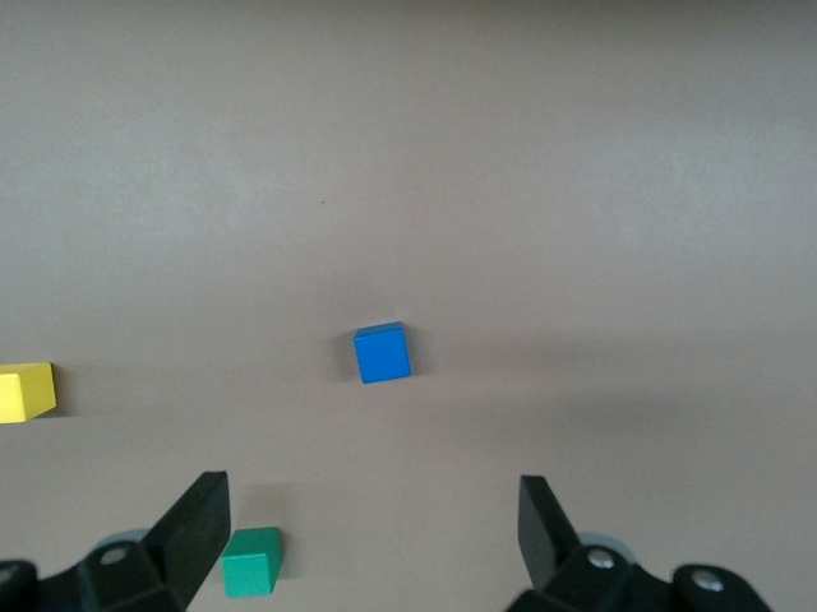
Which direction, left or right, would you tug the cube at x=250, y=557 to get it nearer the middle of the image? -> right
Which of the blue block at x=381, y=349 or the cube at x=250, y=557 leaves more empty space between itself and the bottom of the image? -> the blue block
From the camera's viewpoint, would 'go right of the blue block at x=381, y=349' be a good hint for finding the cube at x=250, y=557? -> no
